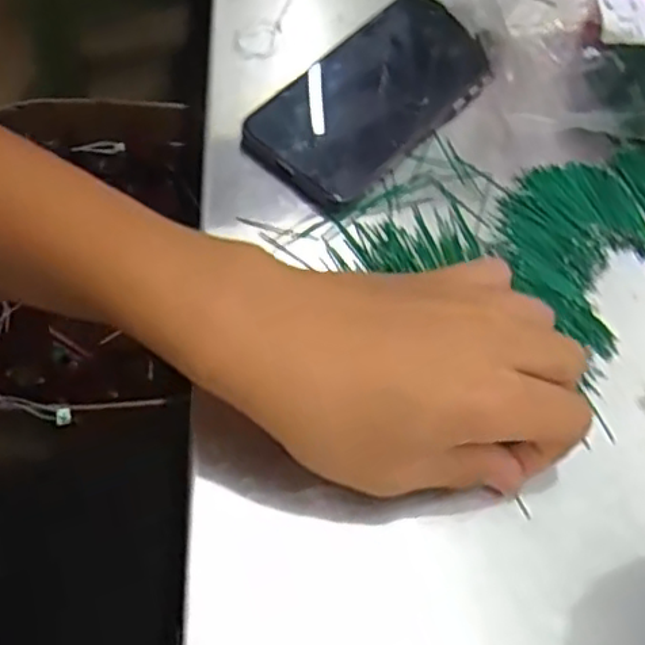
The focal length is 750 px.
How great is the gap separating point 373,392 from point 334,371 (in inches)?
0.60

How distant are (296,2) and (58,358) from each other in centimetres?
47.1

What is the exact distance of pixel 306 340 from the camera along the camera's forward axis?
28.3 centimetres

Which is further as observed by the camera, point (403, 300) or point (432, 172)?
point (432, 172)

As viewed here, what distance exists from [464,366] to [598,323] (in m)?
0.127

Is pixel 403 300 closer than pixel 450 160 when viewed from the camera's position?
Yes

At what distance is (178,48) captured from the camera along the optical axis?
1.395 m

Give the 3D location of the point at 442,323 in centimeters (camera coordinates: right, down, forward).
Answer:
(4.4, -0.2, 29.0)

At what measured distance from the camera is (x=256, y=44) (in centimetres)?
44.2

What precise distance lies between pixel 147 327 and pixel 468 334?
0.119 m

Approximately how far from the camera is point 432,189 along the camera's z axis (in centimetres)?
40.7

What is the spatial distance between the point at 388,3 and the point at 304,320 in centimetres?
26.4

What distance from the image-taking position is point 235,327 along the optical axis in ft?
0.929

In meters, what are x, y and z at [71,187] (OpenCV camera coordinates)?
(-0.109, -0.058, 0.314)

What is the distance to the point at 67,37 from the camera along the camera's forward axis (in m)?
1.266

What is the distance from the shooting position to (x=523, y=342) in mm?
302

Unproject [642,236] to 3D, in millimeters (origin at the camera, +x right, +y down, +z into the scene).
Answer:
(165, -47, 402)

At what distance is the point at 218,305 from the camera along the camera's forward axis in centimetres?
28.5

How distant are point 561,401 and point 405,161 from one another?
0.161 meters

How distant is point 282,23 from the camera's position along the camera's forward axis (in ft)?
1.481
